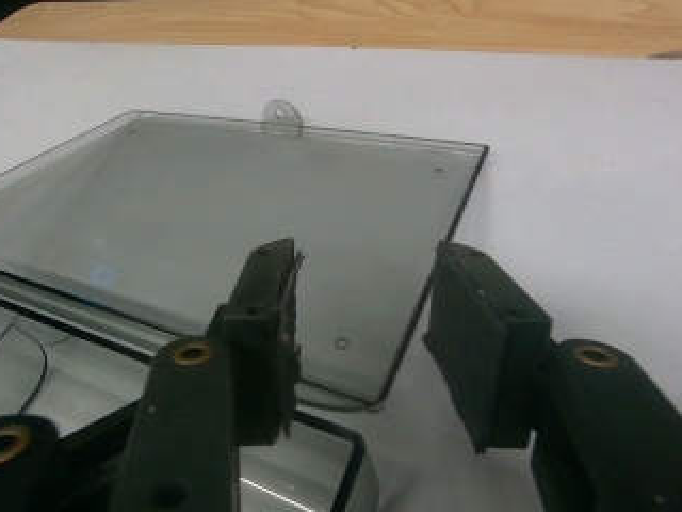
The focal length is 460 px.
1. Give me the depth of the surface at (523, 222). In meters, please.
It's about 0.158 meters away.
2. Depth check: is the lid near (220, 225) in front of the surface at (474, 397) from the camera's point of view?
no
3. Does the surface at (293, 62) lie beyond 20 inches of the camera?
no
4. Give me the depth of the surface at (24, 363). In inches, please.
The surface at (24, 363) sits about 6.2 inches away.
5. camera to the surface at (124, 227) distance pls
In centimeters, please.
Estimated at 19.3 centimeters.
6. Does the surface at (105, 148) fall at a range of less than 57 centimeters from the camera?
yes
